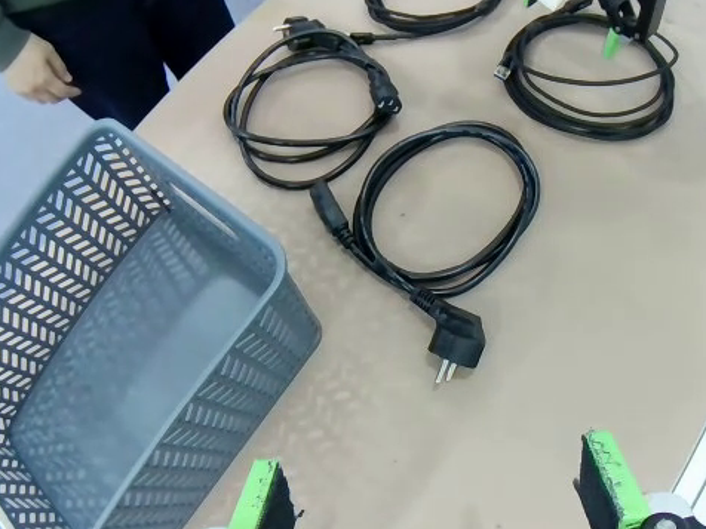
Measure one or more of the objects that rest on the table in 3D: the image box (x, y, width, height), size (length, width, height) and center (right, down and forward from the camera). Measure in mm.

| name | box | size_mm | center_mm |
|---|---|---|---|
| black power cable | [310, 122, 230, 260] | [184, 158, 37] | [77, -28, 398] |
| black power cable | [224, 18, 178, 172] | [178, 145, 36] | [-53, -160, 479] |

